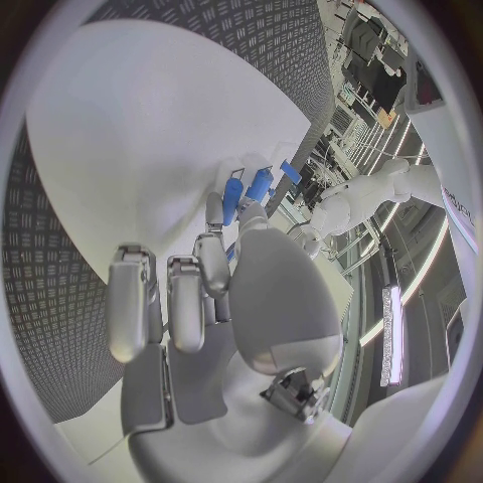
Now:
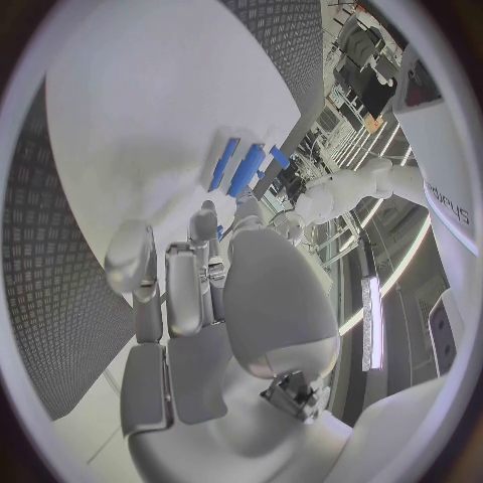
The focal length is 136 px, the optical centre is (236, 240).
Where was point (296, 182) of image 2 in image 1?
[313, 187]
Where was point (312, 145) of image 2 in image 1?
[326, 149]
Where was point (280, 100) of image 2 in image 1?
[285, 115]
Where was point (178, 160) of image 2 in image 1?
[183, 198]
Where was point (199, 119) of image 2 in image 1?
[199, 157]
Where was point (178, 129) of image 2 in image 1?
[178, 172]
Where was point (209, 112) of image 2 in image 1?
[208, 148]
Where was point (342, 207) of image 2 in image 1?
[360, 216]
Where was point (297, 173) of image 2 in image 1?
[313, 178]
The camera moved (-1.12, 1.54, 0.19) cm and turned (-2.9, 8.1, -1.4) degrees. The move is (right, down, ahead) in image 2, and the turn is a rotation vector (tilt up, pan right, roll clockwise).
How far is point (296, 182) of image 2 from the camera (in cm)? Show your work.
In image 1: (313, 187)
Lens distortion: too large to triangulate
Depth ~ 158.7 cm
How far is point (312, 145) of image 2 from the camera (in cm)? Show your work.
In image 1: (326, 149)
Lens distortion: too large to triangulate
Depth ~ 58.3 cm
